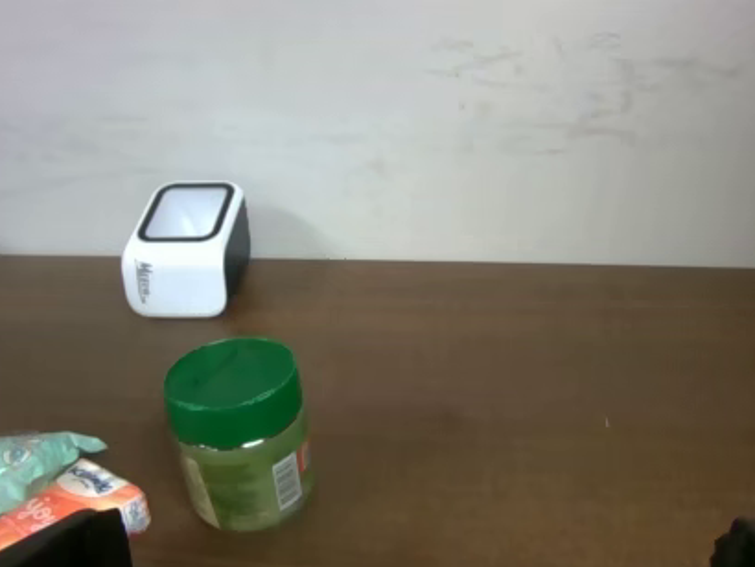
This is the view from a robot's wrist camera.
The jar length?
9.9 cm

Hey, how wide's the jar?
6.3 cm

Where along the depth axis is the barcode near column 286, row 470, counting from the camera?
30.4 cm

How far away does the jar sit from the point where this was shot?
29.0 cm

